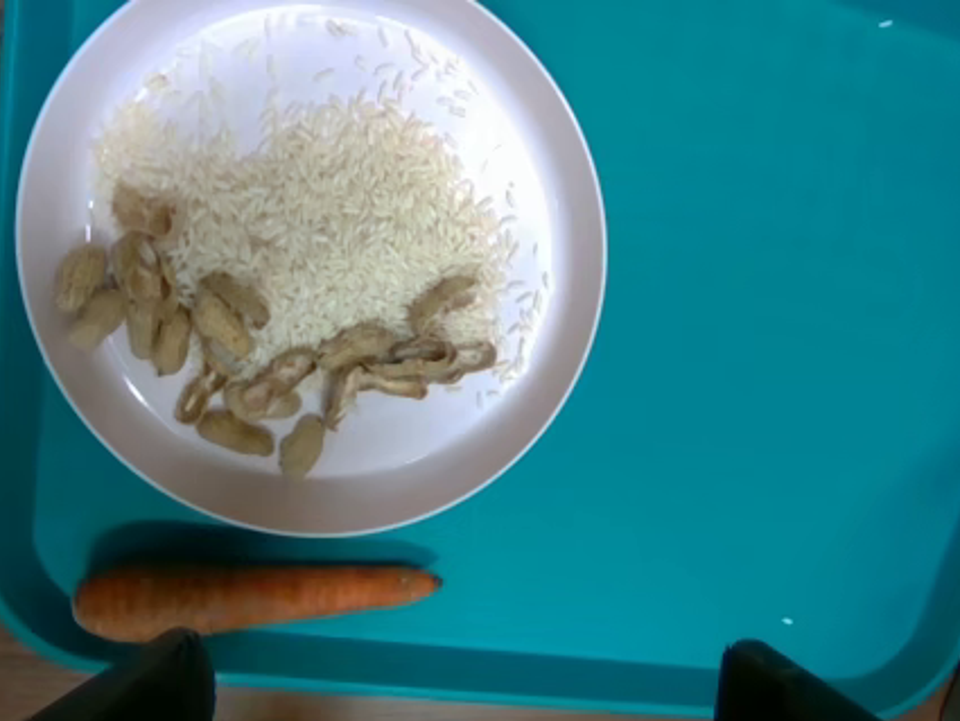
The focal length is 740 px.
Query: To land on the white plate seen at x=416, y=453, should the carrot move up or down on screen?
Result: Up.
Query: To put the white plate seen at x=416, y=453 where the carrot is, should it go right or left in the photo?
Result: Left.
Query: if the fingers only open to 1 cm, is the carrot narrow enough for them?
Result: No.
